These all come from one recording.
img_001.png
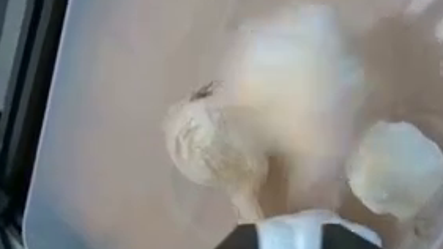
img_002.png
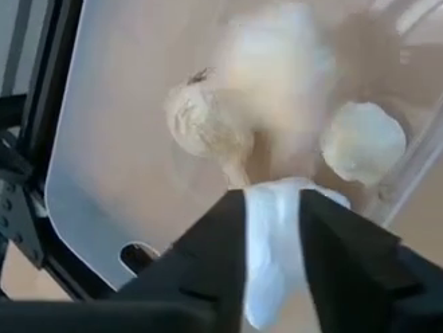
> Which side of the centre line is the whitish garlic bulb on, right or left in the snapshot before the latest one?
Right.
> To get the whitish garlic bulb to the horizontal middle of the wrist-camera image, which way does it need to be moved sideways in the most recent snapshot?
Left.
